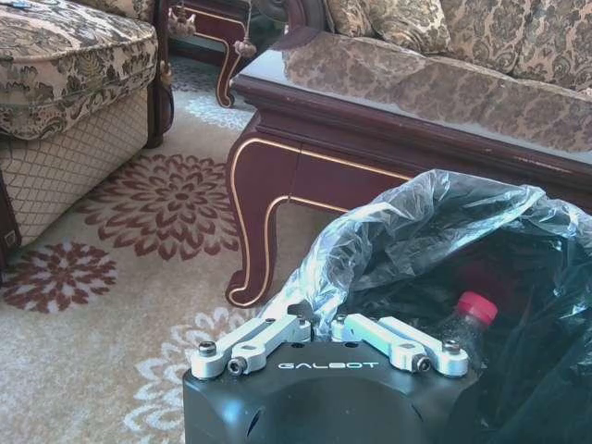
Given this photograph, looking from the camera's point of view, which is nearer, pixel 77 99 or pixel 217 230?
pixel 77 99

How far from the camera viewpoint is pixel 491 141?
550mm

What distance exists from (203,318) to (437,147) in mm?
583

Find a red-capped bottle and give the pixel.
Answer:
(465, 319)

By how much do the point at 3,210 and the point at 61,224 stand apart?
0.249 meters

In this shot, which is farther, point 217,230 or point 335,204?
point 217,230

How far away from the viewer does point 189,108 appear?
177.7 centimetres

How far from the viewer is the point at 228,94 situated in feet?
6.124

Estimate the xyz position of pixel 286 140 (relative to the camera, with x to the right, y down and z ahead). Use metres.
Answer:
(-0.019, -0.146, 0.610)

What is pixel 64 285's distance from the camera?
0.789 metres

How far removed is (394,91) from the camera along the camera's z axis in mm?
676

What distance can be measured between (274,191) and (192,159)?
80.6 centimetres

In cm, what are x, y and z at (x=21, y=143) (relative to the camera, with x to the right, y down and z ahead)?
(-53.3, -16.2, 69.8)

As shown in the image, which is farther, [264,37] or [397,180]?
[264,37]

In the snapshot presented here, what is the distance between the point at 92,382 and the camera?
637 mm

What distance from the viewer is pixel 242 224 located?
0.717 m

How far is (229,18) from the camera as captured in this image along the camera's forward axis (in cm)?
163.4

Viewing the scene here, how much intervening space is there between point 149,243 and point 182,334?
305 millimetres
